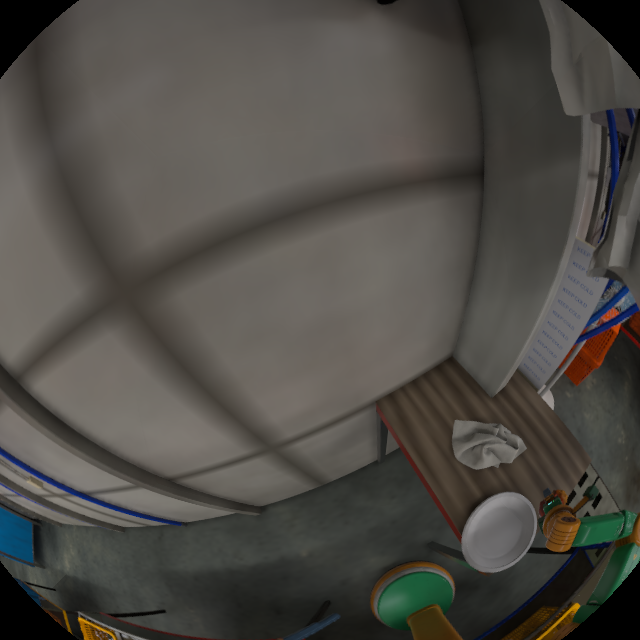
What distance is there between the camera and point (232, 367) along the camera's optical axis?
0.412 meters

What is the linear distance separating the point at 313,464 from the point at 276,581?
2.906 feet

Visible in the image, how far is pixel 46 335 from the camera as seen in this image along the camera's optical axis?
21.5 cm

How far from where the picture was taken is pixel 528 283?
36.7 cm

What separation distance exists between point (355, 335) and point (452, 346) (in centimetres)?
43.1

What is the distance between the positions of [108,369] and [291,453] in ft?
2.051

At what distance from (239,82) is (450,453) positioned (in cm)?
85.6

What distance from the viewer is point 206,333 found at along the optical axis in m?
0.351

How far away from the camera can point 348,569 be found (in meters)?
0.777

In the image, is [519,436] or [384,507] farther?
[384,507]

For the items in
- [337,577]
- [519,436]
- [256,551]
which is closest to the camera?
[519,436]

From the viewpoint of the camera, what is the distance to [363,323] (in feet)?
1.548

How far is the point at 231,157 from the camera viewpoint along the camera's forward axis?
0.735 feet

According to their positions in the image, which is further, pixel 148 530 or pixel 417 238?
pixel 148 530

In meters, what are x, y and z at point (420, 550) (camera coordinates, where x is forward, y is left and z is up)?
(0.772, -0.527, -1.209)

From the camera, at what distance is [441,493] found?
0.453 m

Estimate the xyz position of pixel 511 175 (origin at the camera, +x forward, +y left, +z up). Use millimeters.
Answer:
(294, -361, 272)

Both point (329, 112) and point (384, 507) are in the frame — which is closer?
point (329, 112)

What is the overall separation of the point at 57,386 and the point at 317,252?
1.912ft

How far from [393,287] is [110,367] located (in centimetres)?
54.7

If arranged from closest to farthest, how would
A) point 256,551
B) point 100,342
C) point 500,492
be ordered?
point 100,342 < point 500,492 < point 256,551

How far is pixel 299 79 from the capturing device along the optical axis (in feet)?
0.610

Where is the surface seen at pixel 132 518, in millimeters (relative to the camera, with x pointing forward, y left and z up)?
(819, 1194, -1264)
